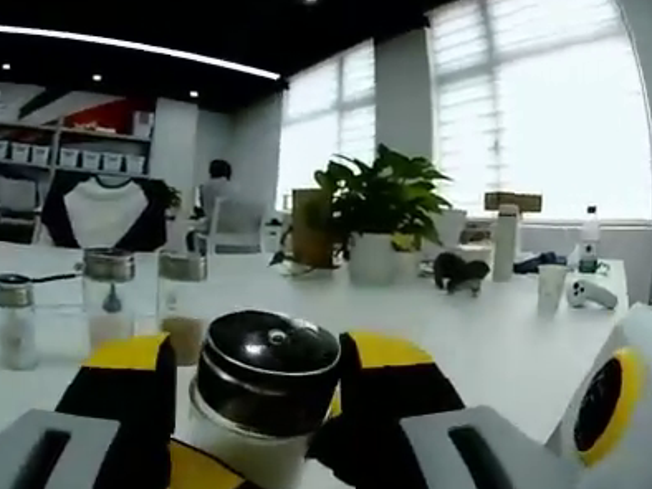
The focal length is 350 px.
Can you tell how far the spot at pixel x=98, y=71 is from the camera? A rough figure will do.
About 3.8 metres
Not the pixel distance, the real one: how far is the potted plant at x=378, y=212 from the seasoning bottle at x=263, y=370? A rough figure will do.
About 0.8 metres
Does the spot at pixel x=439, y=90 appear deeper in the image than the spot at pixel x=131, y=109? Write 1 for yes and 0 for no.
0
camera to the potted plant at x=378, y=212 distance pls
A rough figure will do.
About 0.9 metres
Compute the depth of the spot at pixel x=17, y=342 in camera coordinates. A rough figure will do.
About 0.2 metres
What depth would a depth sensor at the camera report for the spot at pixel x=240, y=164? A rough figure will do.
About 5.2 metres
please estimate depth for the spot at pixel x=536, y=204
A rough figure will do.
About 1.5 metres
